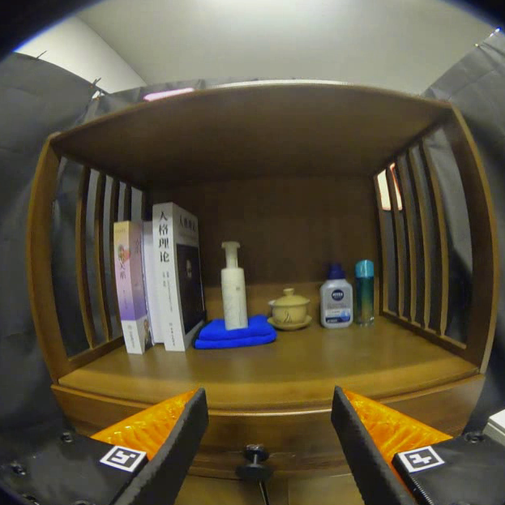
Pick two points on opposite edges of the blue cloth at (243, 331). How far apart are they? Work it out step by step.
Real size ≈ 12.7 cm
Edge pixels: (197, 336), (273, 328)
Size in pixels = √((273 - 197)² + (336 - 328)²) = 76 px
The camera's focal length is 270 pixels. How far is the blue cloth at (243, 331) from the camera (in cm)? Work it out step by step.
Distance from the camera = focal length · real size / size in pixels = 270 · 12.7 / 76 = 45.1 cm
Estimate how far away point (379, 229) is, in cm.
54.8
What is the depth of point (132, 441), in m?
0.078
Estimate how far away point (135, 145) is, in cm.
30.6
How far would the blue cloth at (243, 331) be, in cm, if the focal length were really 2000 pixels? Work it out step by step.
Distance from the camera = focal length · real size / size in pixels = 2000 · 12.7 / 76 = 334.2 cm
